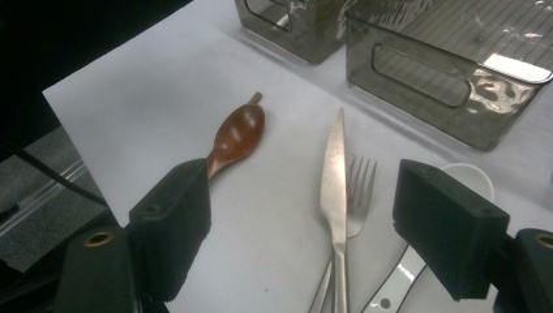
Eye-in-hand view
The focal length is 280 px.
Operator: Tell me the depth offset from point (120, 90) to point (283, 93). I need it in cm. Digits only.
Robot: -5.7
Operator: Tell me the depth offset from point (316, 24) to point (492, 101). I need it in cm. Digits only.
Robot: -9.3
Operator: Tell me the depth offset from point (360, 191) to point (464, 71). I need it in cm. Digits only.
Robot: -4.1
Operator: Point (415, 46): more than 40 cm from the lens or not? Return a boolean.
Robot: False
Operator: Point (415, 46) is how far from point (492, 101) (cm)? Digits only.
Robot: 6.5
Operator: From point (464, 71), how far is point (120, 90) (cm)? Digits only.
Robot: 38.0
